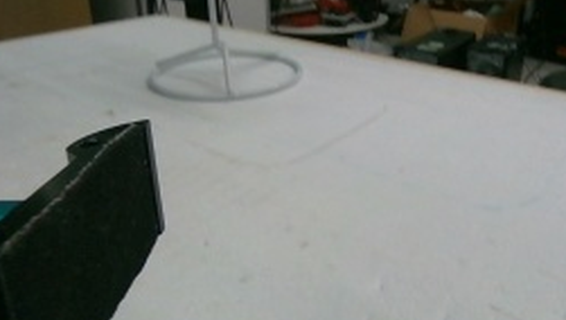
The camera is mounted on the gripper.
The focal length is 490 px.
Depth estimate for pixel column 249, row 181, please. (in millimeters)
284 millimeters.
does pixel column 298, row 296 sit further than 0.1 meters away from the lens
Yes.
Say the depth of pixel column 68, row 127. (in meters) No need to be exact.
0.36 meters.
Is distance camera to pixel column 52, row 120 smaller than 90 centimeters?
Yes.
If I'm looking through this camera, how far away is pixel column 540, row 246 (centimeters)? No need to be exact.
22 centimeters.
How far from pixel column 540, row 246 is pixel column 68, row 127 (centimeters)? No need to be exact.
31 centimeters.
